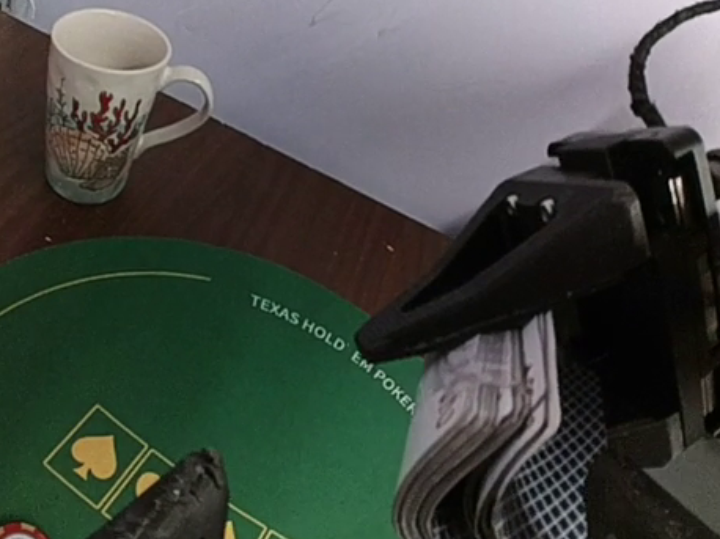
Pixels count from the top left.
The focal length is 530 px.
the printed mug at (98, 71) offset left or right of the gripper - left 0.206 meters
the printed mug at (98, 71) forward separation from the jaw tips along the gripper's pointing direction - 0.248 meters
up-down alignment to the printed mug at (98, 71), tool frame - up 0.045 meters
